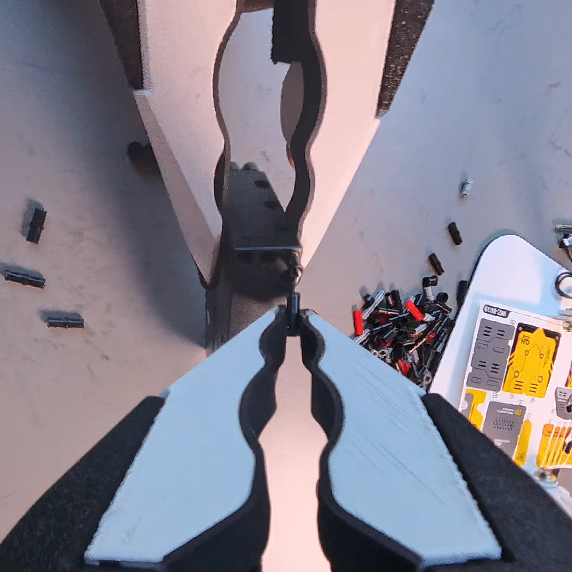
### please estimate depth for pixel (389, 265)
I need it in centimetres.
28.7 cm

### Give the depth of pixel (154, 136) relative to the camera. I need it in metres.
0.132 m

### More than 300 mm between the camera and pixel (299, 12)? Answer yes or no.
no

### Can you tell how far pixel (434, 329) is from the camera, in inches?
11.4 in

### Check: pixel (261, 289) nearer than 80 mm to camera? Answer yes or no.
no

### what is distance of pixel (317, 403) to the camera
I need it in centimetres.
10.6 cm

